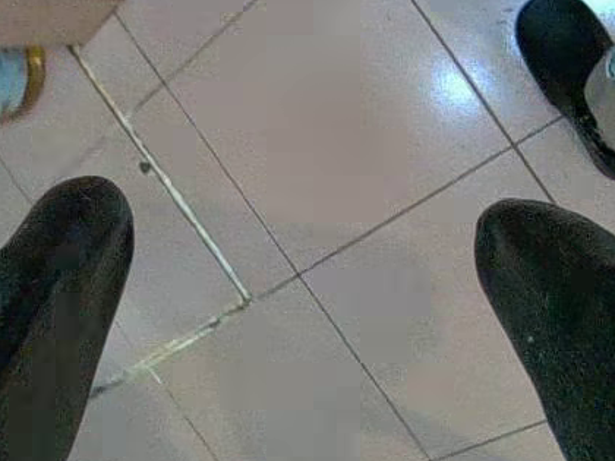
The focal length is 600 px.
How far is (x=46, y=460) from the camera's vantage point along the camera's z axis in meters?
0.069

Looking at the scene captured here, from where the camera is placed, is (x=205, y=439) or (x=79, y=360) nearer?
(x=79, y=360)

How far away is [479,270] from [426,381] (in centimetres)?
63.9

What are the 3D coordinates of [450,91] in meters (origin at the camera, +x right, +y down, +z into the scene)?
(0.146, -0.143, 0.616)

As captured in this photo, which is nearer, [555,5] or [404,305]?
[555,5]

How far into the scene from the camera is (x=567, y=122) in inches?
23.52

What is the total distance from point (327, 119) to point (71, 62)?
339 millimetres

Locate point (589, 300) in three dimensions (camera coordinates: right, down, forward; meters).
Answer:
(0.034, 0.008, 0.075)

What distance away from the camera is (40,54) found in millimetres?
700

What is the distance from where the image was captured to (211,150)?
0.714 m

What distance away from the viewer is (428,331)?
2.284ft

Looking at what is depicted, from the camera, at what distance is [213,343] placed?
79.4 cm

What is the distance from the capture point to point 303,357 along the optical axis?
0.758m

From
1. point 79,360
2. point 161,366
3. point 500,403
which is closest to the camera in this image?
point 79,360

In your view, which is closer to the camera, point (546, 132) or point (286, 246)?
point (546, 132)

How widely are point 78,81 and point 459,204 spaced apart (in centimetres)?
48.7

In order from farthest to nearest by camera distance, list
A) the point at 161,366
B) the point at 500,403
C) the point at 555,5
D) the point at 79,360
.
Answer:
the point at 161,366 → the point at 500,403 → the point at 555,5 → the point at 79,360

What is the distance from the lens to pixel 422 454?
0.745m

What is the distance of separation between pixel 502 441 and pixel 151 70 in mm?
595

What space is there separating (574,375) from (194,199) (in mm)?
683

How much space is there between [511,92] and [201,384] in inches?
21.20

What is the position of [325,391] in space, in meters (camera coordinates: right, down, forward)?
(0.022, 0.201, 0.761)

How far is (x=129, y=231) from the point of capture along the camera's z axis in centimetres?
10.0
